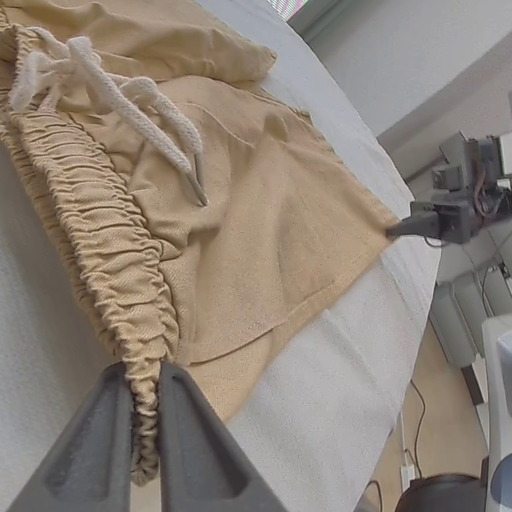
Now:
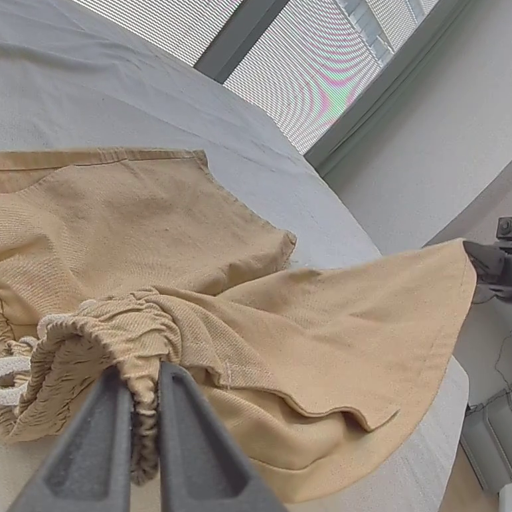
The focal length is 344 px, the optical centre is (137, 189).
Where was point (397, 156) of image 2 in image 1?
[375, 32]
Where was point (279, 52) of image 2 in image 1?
out of view
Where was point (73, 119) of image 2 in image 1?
out of view
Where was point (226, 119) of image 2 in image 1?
out of view
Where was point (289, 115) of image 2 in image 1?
out of view
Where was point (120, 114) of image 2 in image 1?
out of view
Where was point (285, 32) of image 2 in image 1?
out of view
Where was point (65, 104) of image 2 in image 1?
out of view
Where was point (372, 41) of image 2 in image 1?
out of view
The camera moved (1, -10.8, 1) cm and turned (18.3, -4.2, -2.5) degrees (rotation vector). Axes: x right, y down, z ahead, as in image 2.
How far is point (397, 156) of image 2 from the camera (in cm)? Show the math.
Match in image 1: (375, 32)
Lens distortion: too large to triangulate
Estimated depth ≈ 173.2 cm
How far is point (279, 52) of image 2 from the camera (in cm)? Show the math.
Match in image 1: out of view, so can't triangulate
Estimated depth ≈ 150.3 cm
